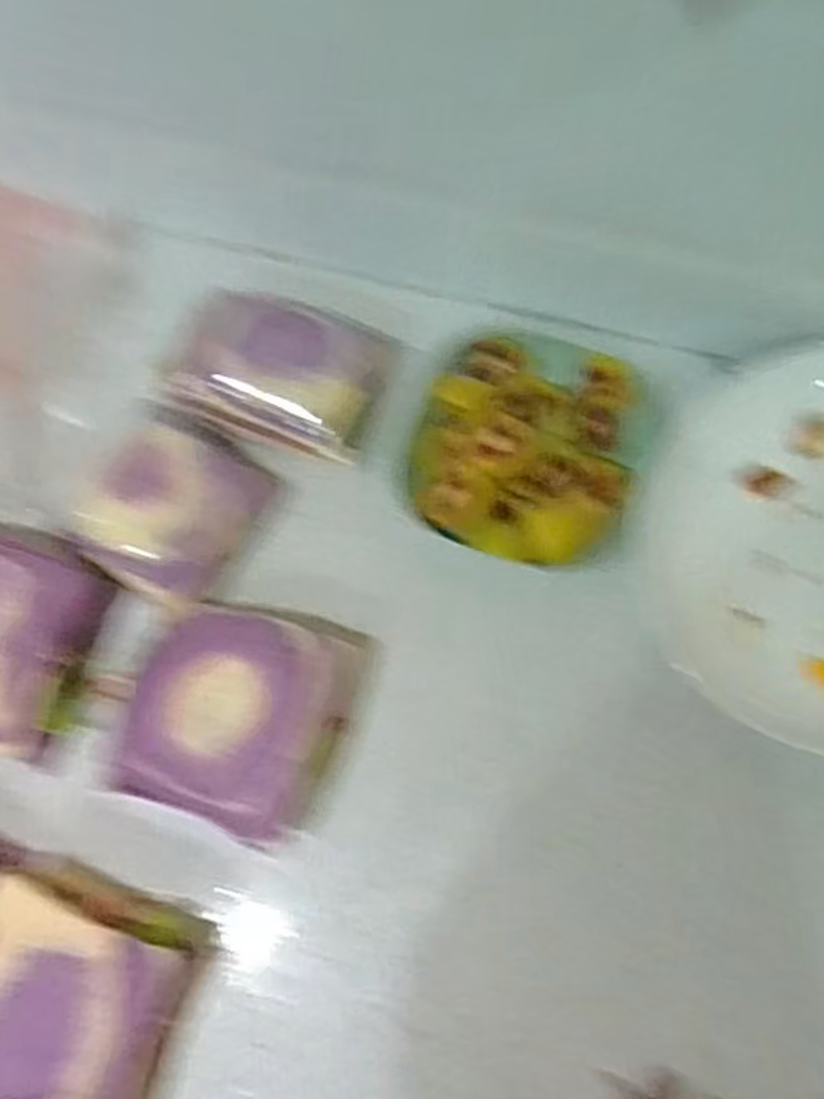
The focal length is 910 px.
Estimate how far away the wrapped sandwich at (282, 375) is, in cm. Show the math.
Endpoints: (182, 335), (378, 401)
Physical span ~ 12.9 cm
Span in the image = sqrt((378 - 182)**2 + (401 - 335)**2) = 207 px
Distance = focal length * physical span / span in the image = 910 * 12.9 / 207 = 56.7 cm
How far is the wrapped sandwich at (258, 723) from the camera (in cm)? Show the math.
Endpoints: (325, 619), (236, 839)
Physical span ~ 13.2 cm
Span in the image = sqrt((325 - 236)**2 + (839 - 619)**2) = 237 px
Distance = focal length * physical span / span in the image = 910 * 13.2 / 237 = 50.7 cm
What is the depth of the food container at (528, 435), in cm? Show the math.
Endpoints: (418, 412), (633, 483)
Physical span ~ 13.3 cm
Span in the image = sqrt((633 - 418)**2 + (483 - 412)**2) = 226 px
Distance = focal length * physical span / span in the image = 910 * 13.3 / 226 = 53.6 cm
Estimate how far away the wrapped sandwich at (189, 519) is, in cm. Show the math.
Endpoints: (229, 438), (119, 581)
Physical span ~ 10.9 cm
Span in the image = sqrt((229 - 119)**2 + (581 - 438)**2) = 180 px
Distance = focal length * physical span / span in the image = 910 * 10.9 / 180 = 55.1 cm
